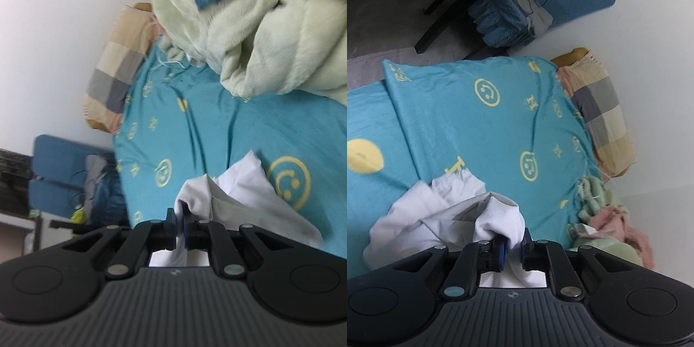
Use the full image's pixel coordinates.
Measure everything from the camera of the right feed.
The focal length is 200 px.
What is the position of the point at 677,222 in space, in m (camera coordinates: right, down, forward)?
(0.988, 0.287, 0.927)

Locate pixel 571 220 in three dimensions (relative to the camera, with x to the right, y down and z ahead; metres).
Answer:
(0.190, 0.171, 0.705)

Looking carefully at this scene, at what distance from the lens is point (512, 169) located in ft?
1.43

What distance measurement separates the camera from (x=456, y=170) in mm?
313

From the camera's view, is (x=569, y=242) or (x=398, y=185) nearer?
(x=398, y=185)

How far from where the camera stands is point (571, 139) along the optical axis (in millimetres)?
798

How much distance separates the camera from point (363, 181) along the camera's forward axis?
182 millimetres

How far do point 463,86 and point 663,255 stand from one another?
3.889 feet

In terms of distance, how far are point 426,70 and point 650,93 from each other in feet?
4.00

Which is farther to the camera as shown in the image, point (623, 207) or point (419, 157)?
point (623, 207)

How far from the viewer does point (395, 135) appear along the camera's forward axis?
233 millimetres

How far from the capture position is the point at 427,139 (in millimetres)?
278

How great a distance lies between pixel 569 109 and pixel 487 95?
1.746 ft

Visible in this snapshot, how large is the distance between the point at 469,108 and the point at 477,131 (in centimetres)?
5.0

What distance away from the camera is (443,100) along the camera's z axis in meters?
0.32

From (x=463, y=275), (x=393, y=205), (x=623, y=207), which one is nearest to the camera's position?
(x=463, y=275)

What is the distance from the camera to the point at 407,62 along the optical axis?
0.67 m
